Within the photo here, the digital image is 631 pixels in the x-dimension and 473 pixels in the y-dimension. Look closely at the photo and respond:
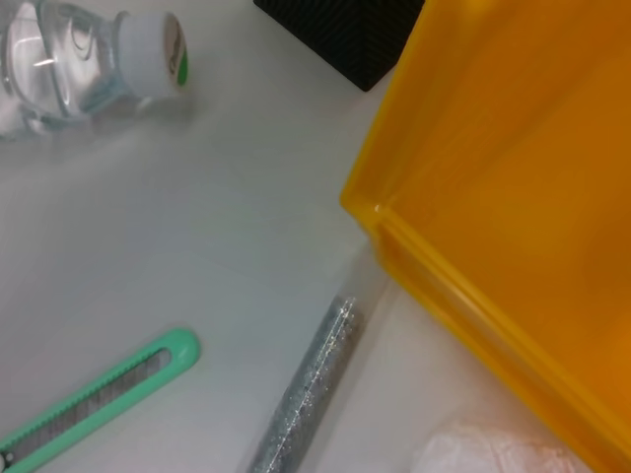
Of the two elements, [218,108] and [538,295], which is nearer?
[538,295]

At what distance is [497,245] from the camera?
0.756 ft

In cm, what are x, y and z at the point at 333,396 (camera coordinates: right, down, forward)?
(0.4, 5.8, 22.0)

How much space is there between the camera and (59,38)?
224 mm

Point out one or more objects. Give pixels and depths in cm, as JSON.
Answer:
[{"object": "bottle cap", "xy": [147, 49], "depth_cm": 22.2}, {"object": "art knife", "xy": [99, 404], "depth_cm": 22.7}, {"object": "glue", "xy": [311, 388], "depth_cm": 21.6}]

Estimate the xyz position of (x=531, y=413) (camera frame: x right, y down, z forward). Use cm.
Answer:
(7.4, 6.2, 21.2)

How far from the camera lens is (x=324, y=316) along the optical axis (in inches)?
9.00

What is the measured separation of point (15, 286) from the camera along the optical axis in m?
0.247

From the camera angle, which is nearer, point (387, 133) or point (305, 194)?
point (387, 133)

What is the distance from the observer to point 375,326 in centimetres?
22.6

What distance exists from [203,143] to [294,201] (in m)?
0.049

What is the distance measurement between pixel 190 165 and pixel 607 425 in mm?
182

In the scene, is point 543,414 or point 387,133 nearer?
point 387,133

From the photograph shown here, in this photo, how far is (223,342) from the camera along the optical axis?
0.231 meters

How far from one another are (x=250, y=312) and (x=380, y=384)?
0.057 metres

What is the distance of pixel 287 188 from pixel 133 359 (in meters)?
0.090

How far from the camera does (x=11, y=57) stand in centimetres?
22.1

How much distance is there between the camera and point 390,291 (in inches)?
9.04
